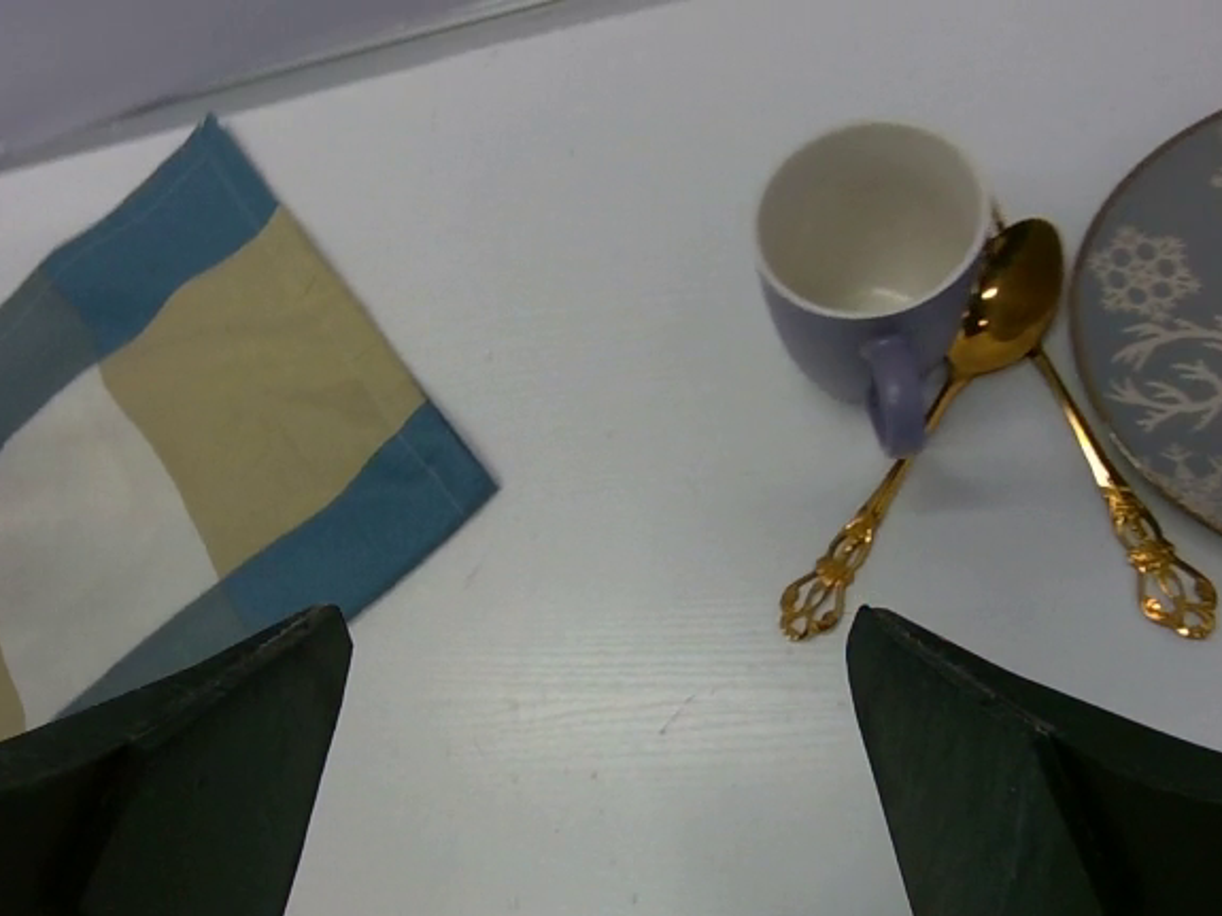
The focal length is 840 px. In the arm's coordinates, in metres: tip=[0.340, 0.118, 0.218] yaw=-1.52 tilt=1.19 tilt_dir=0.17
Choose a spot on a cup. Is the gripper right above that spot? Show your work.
Cup: pixel (870, 232)
Spot straight below the gripper: (751, 715)
Error right in the image ≈ 0.066 m
Error up in the image ≈ 0.182 m
Image right, in the arm's axes = (cos(yaw), sin(yaw)) = (cos(-1.52), sin(-1.52)) = (0.051, -0.999)
Image up, in the arm's axes = (-sin(yaw), cos(yaw)) = (0.999, 0.051)
Move = error right × image right + error up × image up = 0.066 × (0.051, -0.999) + 0.182 × (0.999, 0.051) = (0.185, -0.057) m
Target = tip + move = (0.340, 0.118) + (0.185, -0.057) = (0.525, 0.061) m
Distance to move = √(0.185² + (-0.057)²) = 0.194 m
Lined up (within 0.02 m)? 0.194 ≥ 0.02, so no
